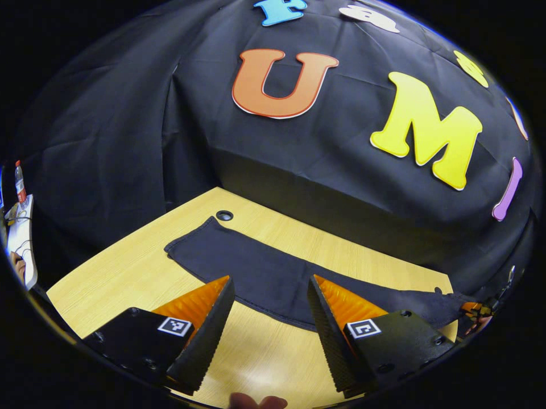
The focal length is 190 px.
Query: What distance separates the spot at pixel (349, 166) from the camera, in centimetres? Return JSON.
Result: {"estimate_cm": 43.7}
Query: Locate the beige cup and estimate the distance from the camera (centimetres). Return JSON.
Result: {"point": null, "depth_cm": null}
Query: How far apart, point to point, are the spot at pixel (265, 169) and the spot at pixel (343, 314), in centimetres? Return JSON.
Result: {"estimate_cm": 50.2}
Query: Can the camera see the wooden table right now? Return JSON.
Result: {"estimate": true}
